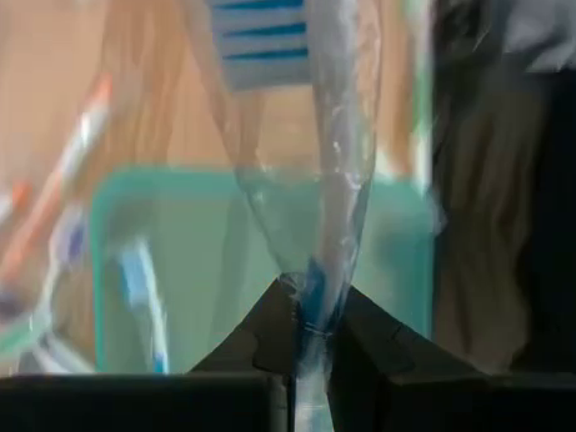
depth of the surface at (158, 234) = 23.8cm.
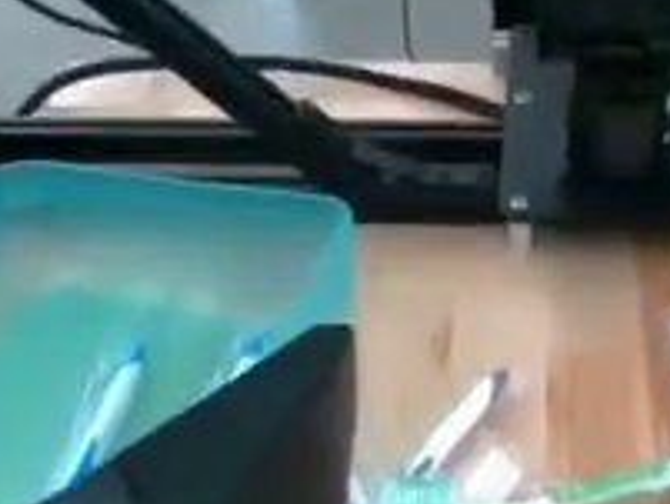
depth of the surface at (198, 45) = 53.5cm.
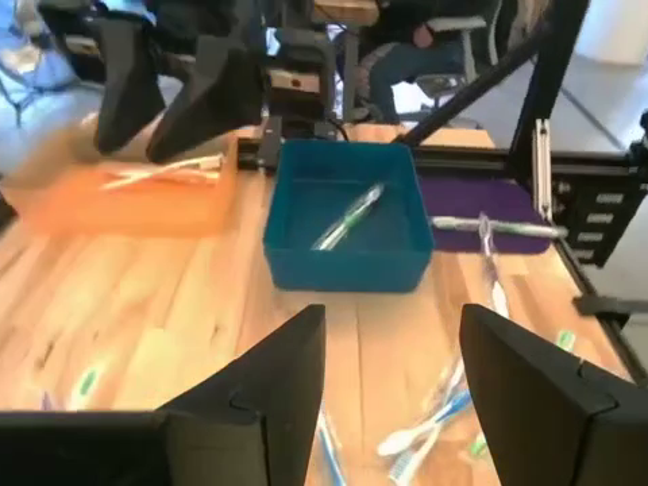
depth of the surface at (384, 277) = 48.3cm.
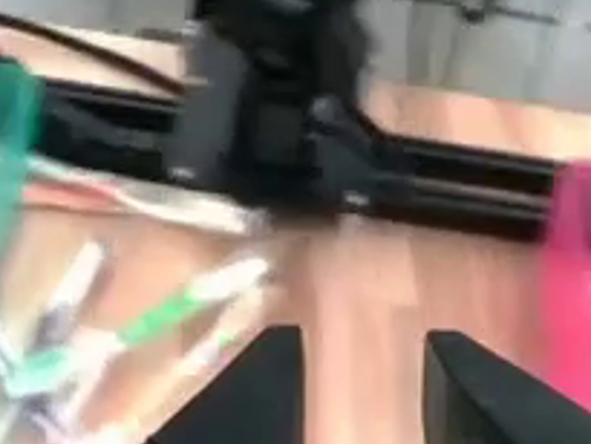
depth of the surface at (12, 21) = 66.5cm.
